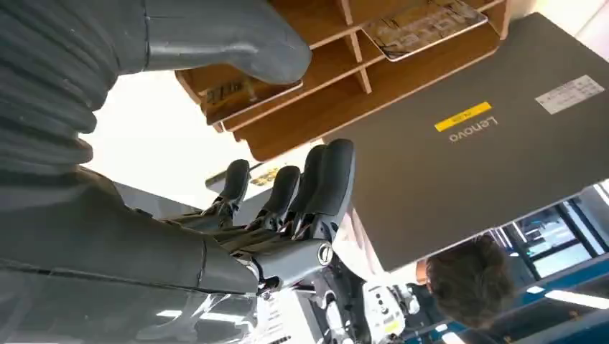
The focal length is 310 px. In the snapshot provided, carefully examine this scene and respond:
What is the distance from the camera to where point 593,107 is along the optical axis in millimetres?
365

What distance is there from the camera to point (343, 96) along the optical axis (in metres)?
0.232

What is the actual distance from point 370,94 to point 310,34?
65mm

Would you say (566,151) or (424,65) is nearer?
(424,65)

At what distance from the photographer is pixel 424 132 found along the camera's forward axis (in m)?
0.421

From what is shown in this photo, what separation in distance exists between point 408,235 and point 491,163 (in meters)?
0.135

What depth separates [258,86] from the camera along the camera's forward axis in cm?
17.8

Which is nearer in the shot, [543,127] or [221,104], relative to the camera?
[221,104]

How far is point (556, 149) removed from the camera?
0.358 metres

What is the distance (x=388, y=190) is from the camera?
1.311ft

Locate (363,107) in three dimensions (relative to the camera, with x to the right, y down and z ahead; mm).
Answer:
(43, -49, 226)

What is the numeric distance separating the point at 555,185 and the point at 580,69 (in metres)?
0.169

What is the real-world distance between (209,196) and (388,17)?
51.8 cm

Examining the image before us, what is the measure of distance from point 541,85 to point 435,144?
0.153 metres

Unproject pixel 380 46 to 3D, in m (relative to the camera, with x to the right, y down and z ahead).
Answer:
(0.043, -0.073, 0.176)

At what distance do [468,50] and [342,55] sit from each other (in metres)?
0.091

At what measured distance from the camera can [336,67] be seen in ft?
0.681

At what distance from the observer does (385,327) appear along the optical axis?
186.1cm

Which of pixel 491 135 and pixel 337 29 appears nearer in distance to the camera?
pixel 337 29

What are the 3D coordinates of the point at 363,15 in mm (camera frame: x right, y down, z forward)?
(36, -97, 188)

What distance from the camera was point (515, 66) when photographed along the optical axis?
0.421 metres
